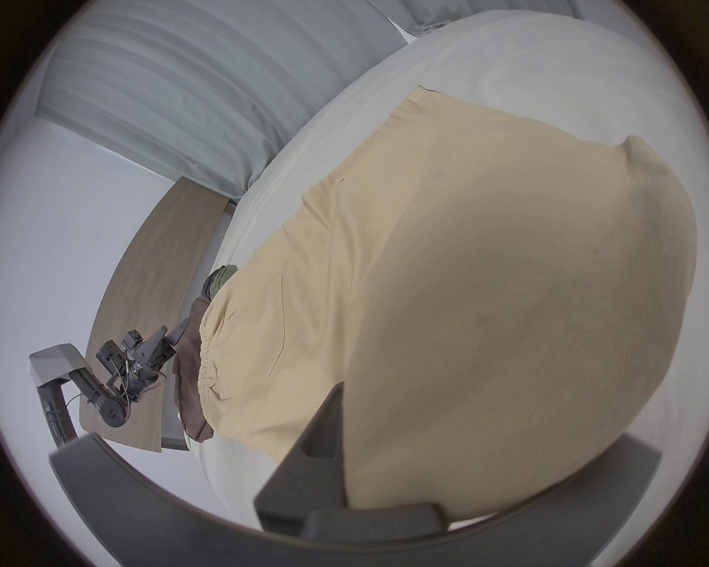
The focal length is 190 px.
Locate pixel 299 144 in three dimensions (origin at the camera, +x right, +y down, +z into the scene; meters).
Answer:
(-0.198, -0.516, 0.595)

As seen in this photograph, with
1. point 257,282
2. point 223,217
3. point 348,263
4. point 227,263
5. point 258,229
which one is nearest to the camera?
point 348,263

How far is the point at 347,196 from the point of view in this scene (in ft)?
0.584

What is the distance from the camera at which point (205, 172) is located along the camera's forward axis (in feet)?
3.141

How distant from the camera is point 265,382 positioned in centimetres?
17.6

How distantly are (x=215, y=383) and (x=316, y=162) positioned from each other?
0.409 m

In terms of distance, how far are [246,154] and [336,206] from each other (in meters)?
1.229

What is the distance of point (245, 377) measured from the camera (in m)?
0.172

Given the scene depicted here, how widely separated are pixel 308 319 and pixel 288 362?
4.5 cm

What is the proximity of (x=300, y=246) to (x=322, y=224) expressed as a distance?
0.113 feet

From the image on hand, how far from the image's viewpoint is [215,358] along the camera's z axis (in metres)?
0.226

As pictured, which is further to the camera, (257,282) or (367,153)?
(257,282)

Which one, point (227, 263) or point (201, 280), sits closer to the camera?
point (227, 263)

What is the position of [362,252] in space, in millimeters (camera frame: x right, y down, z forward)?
(7, -26, 158)

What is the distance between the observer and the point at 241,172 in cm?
102.6

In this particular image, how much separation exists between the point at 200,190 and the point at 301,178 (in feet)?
3.908

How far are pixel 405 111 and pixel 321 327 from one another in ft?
0.739

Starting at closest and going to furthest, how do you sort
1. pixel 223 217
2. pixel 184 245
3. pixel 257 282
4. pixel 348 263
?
pixel 348 263, pixel 257 282, pixel 184 245, pixel 223 217

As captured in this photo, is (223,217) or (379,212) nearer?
(379,212)

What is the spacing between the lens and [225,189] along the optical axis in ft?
3.566

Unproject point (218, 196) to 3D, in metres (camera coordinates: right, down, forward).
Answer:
(-0.935, -0.608, 1.087)

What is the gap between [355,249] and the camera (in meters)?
0.162

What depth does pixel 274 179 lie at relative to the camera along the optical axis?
582mm
